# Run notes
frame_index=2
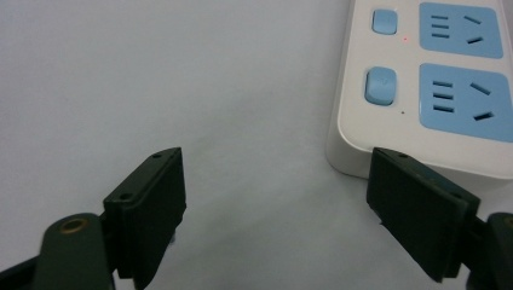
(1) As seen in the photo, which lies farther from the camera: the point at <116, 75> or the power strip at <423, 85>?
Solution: The point at <116, 75>.
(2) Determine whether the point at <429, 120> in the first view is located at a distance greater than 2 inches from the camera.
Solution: Yes.
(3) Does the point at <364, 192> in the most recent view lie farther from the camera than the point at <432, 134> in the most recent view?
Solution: Yes.
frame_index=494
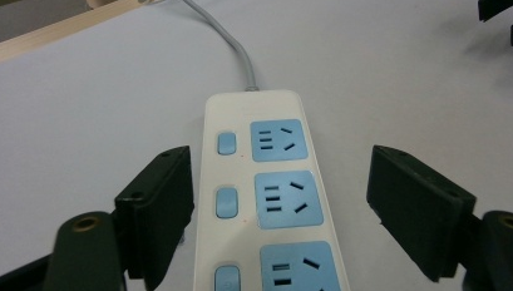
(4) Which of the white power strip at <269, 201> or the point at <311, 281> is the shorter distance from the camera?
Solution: The point at <311, 281>.
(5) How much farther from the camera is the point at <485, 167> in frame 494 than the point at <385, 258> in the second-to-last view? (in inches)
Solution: 3.5 inches.
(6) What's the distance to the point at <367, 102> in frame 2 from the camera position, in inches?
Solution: 4.3 inches.
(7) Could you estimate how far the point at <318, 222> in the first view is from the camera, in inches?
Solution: 4.6 inches.
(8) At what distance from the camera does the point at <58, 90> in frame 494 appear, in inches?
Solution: 10.2 inches.
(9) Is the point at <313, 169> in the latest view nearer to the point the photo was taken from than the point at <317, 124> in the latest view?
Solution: Yes.
